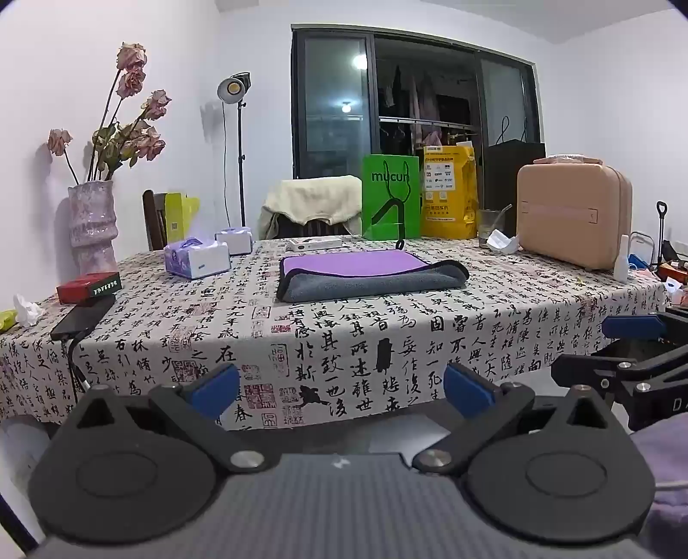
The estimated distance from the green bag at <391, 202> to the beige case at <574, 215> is 55 centimetres.
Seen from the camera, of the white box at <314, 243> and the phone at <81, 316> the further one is the white box.
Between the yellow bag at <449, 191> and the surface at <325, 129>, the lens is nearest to the yellow bag at <449, 191>.
